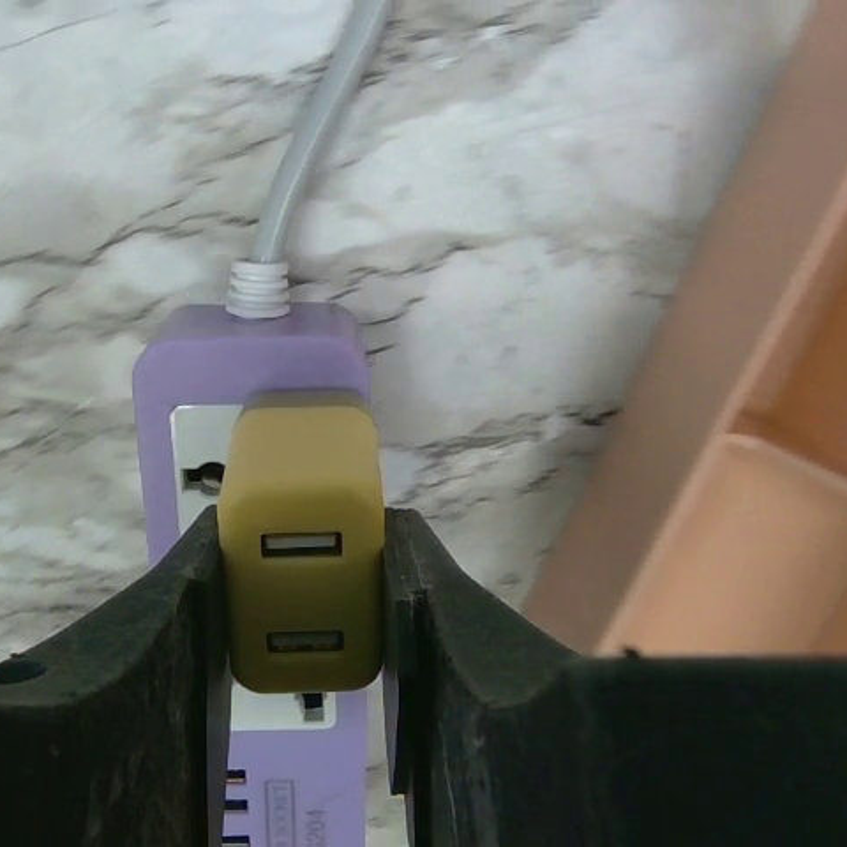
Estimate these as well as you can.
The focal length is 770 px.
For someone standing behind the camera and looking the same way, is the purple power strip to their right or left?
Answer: left
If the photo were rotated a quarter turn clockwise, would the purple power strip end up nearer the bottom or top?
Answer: top
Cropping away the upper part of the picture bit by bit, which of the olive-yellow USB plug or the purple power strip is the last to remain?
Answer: the olive-yellow USB plug
